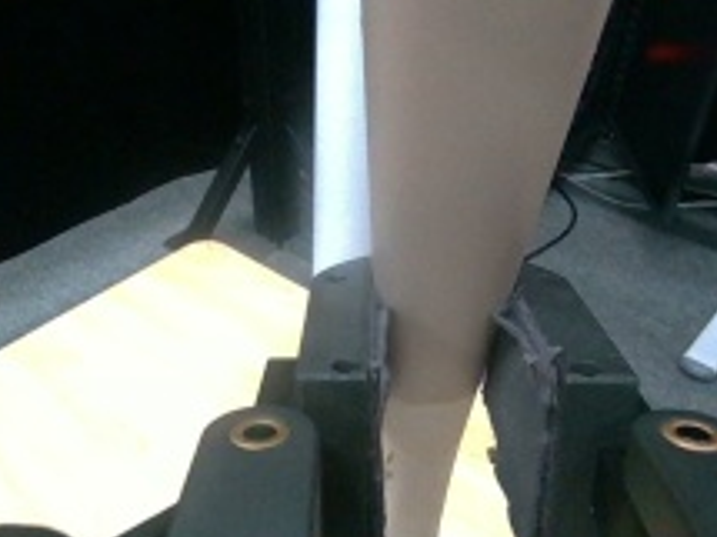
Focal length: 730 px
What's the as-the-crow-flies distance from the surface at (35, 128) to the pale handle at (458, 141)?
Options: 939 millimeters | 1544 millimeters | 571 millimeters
1544 millimeters
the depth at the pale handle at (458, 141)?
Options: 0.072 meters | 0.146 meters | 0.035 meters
0.072 meters
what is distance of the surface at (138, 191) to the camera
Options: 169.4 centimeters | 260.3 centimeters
169.4 centimeters
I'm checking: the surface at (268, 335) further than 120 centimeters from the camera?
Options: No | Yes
No
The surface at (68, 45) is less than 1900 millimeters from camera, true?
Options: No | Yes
Yes
